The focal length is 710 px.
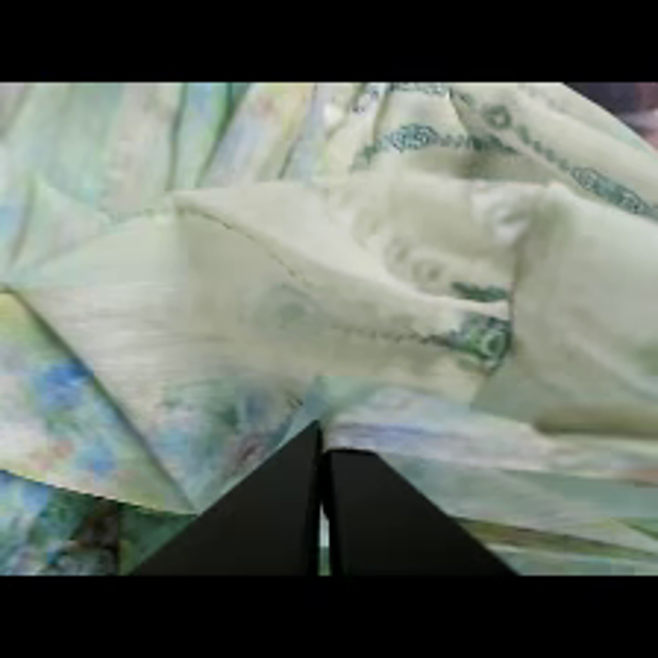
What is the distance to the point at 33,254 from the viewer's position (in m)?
0.242

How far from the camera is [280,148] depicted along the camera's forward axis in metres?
0.295

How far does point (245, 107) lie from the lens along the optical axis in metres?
0.282

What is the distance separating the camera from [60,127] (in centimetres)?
24.0

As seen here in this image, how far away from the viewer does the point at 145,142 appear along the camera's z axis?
0.853 feet

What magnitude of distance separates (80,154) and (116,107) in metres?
0.022

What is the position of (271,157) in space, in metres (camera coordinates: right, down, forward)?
(-0.015, -0.076, 0.293)

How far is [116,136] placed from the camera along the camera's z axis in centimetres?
25.3

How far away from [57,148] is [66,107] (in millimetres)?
14

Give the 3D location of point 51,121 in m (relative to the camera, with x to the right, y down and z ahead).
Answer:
(-0.086, -0.074, 0.238)

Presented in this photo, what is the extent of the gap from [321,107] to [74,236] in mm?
123

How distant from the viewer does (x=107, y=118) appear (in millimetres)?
249

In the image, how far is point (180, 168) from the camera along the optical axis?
270mm

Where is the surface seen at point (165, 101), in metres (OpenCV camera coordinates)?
(-0.053, -0.089, 0.262)

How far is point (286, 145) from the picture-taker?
297 mm
